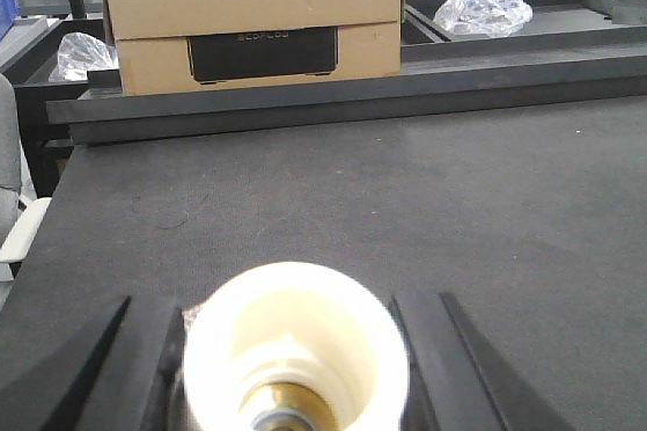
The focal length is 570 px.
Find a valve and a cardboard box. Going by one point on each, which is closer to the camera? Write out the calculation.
Valve: at (295, 365), depth ≈ 10.9 cm
Cardboard box: at (252, 14), depth ≈ 90.1 cm
Comparison: 10.9 < 90.1
Answer: valve
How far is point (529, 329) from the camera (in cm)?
54.8
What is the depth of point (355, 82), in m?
0.95
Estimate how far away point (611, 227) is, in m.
0.69
